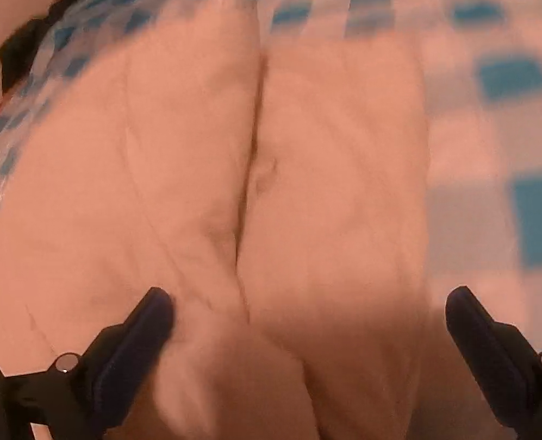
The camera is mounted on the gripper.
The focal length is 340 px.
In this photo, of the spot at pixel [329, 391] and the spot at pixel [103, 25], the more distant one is the spot at pixel [103, 25].
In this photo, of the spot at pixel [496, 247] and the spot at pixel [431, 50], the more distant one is the spot at pixel [431, 50].
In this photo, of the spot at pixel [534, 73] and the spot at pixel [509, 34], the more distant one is the spot at pixel [509, 34].
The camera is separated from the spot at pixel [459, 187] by 0.148 m.
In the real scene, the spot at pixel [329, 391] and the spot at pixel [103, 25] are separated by 0.705 m, point to point.
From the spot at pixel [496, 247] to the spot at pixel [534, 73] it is 0.128 m.
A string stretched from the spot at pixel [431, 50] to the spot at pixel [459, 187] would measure 0.133 m.
